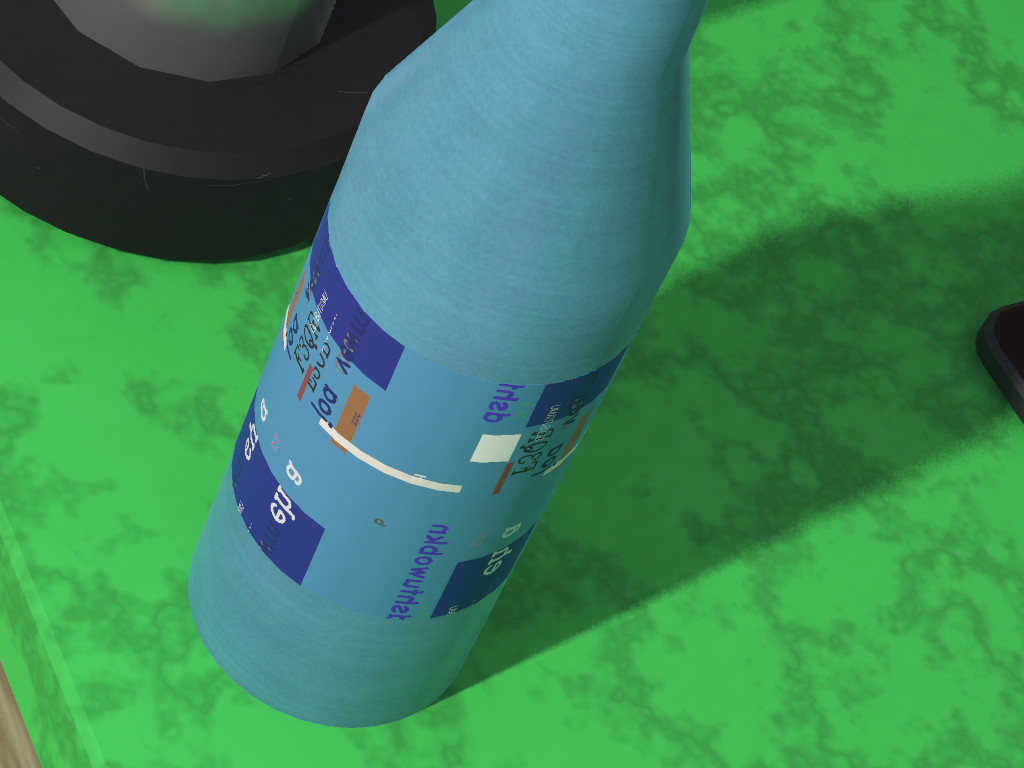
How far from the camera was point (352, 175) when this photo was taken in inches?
22.03

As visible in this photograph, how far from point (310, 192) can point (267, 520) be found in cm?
11.1

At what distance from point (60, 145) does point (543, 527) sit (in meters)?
0.131

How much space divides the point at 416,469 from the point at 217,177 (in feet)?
0.418

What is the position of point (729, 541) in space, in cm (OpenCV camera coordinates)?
(4.7, 3.4, 70.8)

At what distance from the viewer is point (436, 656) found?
25.11 inches

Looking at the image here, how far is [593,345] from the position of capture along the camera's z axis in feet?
1.844

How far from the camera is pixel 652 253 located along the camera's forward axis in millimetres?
552

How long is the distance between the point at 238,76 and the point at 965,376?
0.614 feet

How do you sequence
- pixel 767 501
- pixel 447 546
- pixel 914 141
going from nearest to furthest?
pixel 447 546
pixel 767 501
pixel 914 141

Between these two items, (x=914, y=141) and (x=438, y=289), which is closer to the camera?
(x=438, y=289)

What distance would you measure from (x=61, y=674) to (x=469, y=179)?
0.159m

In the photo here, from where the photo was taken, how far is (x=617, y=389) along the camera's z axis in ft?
2.380

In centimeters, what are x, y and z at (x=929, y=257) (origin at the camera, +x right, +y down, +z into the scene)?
(10.0, -3.0, 78.0)

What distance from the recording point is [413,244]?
0.546 metres

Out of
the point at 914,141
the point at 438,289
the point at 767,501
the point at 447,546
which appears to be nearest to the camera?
the point at 438,289

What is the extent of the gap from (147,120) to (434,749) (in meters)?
0.147

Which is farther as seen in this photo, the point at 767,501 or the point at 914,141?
the point at 914,141

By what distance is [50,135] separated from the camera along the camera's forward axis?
2.236ft

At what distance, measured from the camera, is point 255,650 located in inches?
25.11

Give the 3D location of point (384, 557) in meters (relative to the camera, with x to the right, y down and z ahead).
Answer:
(-0.024, 0.032, 0.603)

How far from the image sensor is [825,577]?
0.710 metres
